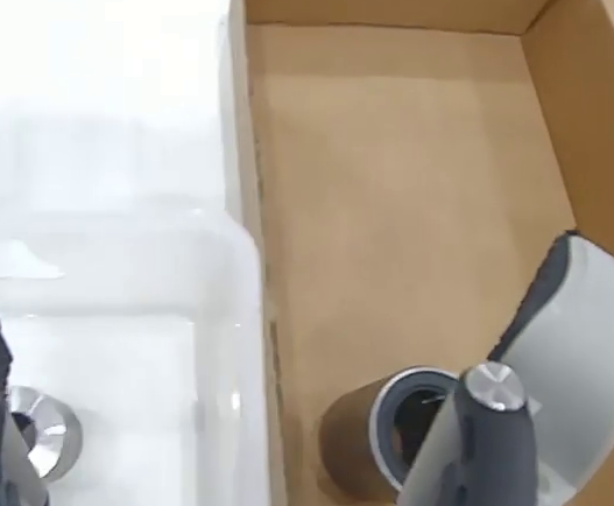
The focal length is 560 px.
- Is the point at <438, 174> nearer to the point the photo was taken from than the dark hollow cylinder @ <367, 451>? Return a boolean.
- False
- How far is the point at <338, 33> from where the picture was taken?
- The z-distance from the camera to the point at <338, 33> is 35.8 centimetres.
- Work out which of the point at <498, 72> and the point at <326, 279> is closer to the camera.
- From the camera's viewpoint, the closer of the point at <498, 72> and the point at <326, 279> is the point at <326, 279>.
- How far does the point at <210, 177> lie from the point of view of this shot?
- In this image, the depth of the point at <210, 177> is roughly 31.0 centimetres.
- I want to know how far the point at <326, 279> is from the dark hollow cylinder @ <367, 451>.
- The estimated distance from the dark hollow cylinder @ <367, 451> to the point at <326, 279> is 10.6 centimetres.
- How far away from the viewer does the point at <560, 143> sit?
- From the look of it, the point at <560, 143> is 35.7 centimetres from the camera.
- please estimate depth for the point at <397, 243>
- The z-distance from the camera to the point at <397, 243> is 31.5 centimetres.
